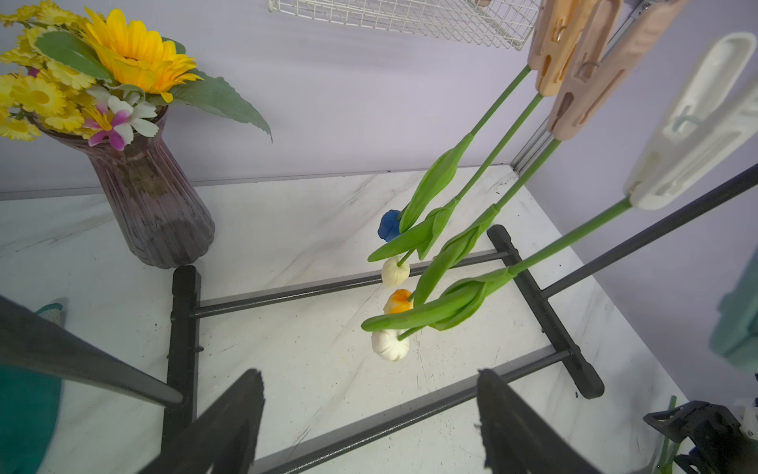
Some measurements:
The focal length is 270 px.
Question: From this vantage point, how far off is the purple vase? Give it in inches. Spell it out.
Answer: Thirteen inches

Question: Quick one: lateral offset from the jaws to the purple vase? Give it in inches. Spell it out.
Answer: Ten inches to the left

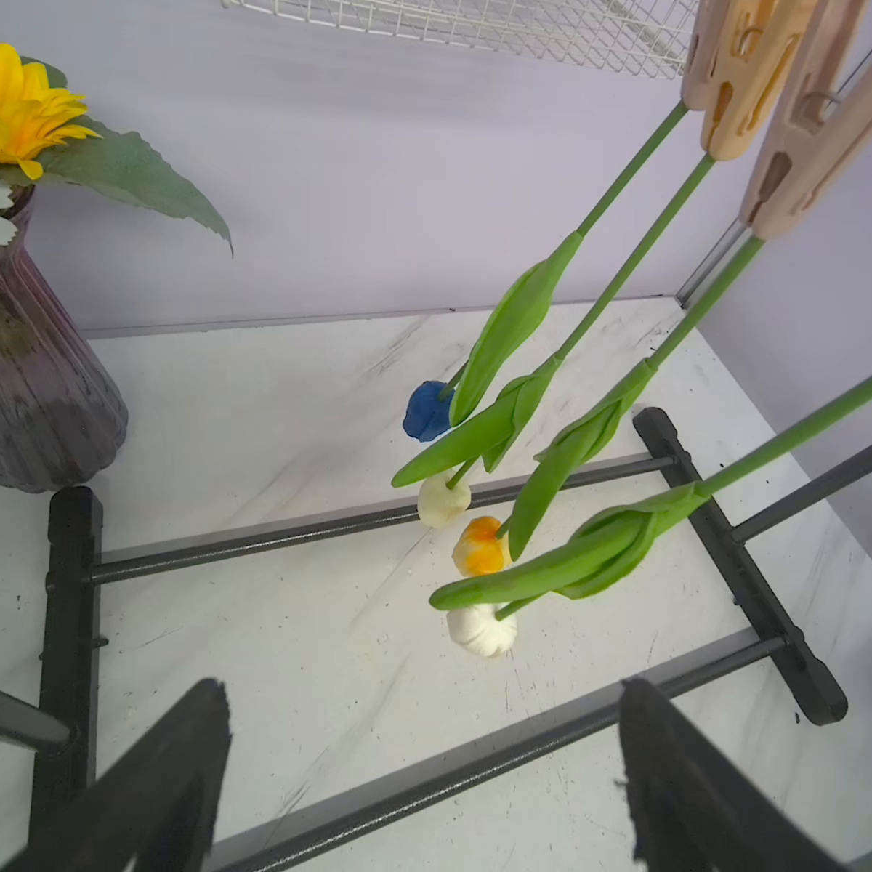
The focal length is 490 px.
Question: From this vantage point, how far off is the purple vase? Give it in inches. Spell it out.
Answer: Twelve inches

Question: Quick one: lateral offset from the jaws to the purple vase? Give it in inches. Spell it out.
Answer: Ten inches to the left

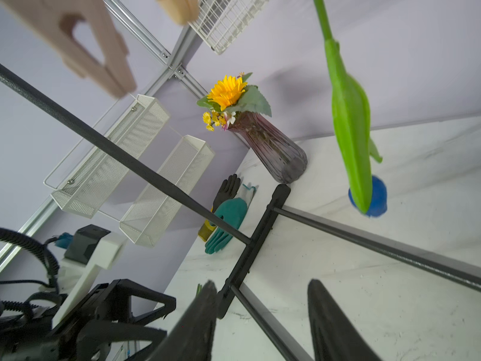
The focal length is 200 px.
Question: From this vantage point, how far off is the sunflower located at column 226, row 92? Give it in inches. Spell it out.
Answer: Fourteen inches

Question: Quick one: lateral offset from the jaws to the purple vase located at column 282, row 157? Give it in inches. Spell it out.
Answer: Two inches to the right

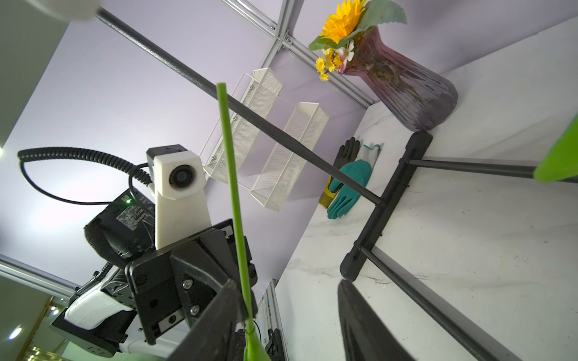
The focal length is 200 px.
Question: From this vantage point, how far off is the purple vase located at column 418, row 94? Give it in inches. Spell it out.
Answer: Fifteen inches

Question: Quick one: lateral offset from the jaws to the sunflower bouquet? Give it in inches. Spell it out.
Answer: Four inches to the right

